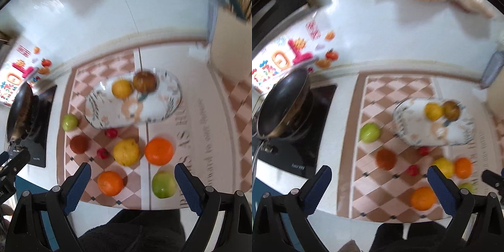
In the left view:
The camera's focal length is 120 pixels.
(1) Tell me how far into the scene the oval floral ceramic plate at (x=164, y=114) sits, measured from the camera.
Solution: ~276mm.
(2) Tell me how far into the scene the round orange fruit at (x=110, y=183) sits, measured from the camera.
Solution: ~251mm.
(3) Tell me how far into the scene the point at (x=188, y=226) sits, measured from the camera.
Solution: ~695mm.
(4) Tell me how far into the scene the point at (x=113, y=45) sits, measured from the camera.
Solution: ~409mm.
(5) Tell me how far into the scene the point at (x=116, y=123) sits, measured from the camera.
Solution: ~318mm.
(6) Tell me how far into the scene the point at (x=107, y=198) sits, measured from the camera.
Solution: ~285mm.
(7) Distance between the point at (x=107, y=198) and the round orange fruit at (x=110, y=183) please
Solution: ~80mm.
